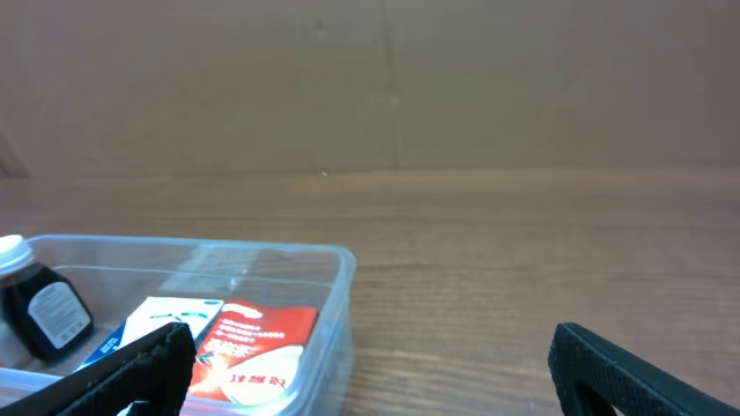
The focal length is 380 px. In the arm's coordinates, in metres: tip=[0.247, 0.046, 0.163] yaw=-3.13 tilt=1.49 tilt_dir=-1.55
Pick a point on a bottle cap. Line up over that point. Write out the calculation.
Bottle cap: pixel (19, 258)
Going straight down, the gripper lands: below the picture
Offset right in the picture: about -0.296 m
Offset up in the picture: about 0.175 m
Picture right, in the arm's axes = (cos(yaw), sin(yaw)) = (cos(-3.13), sin(-3.13)) = (-1.000, -0.012)
Picture up, in the arm's axes = (-sin(yaw), cos(yaw)) = (0.012, -1.000)
Move = offset right * picture right + offset up * picture up = -0.296 * (-1.000, -0.012) + 0.175 * (0.012, -1.000) = (0.298, -0.171) m
Goal = tip + move = (0.247, 0.046) + (0.298, -0.171) = (0.545, -0.125) m
Distance to move = sqrt(0.298^2 + (-0.171)^2) = 0.344 m
Lined up before moving (within 0.02 m)? 0.344 >= 0.02, so no
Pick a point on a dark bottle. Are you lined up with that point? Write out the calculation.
Dark bottle: pixel (47, 316)
Going straight down, the gripper lands: below the picture
Offset right in the picture: about -0.294 m
Offset up in the picture: about 0.166 m
Picture right, in the arm's axes = (cos(yaw), sin(yaw)) = (cos(-3.13), sin(-3.13)) = (-1.000, -0.012)
Picture up, in the arm's axes = (-sin(yaw), cos(yaw)) = (0.012, -1.000)
Move = offset right * picture right + offset up * picture up = -0.294 * (-1.000, -0.012) + 0.166 * (0.012, -1.000) = (0.296, -0.162) m
Goal = tip + move = (0.247, 0.046) + (0.296, -0.162) = (0.543, -0.116) m
Distance to move = sqrt(0.296^2 + (-0.162)^2) = 0.337 m
Lined up (within 0.02 m)? 0.337 >= 0.02, so no
